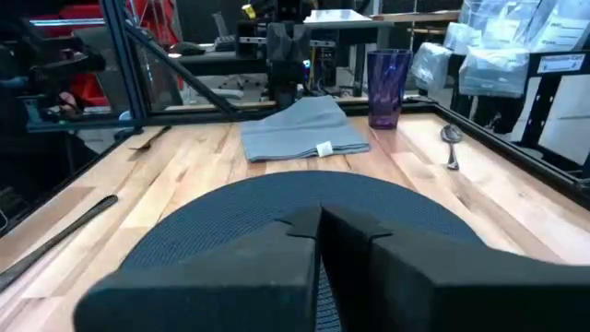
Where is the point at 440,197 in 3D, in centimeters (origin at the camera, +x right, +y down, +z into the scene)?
(19.9, 4.0, 40.5)

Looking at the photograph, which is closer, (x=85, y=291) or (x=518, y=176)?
(x=85, y=291)

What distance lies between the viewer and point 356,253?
7.3cm

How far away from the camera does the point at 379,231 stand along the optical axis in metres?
0.071

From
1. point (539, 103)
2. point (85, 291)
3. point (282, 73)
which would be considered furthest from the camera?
point (539, 103)

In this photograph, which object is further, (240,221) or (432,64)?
(432,64)

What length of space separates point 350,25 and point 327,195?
752mm

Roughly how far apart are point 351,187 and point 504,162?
0.277m

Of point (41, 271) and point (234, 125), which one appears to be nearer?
point (41, 271)

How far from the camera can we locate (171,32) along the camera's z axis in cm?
340.5

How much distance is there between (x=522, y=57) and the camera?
116.1cm

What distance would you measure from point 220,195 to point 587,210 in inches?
18.58

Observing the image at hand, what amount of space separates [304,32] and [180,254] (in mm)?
403

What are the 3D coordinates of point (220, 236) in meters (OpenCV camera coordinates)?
(-0.085, 0.079, 0.343)

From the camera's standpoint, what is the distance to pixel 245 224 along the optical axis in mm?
362

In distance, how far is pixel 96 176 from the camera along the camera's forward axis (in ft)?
1.633

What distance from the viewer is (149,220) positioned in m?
0.383

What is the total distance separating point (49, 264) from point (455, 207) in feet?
1.580

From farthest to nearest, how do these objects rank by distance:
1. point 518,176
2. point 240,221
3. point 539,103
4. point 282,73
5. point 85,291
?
point 539,103, point 282,73, point 518,176, point 240,221, point 85,291

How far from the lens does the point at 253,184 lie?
45.0 cm

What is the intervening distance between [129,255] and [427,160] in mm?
462

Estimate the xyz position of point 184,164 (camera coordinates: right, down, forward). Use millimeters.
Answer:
(-195, -6, 530)

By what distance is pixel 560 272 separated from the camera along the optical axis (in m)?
0.043
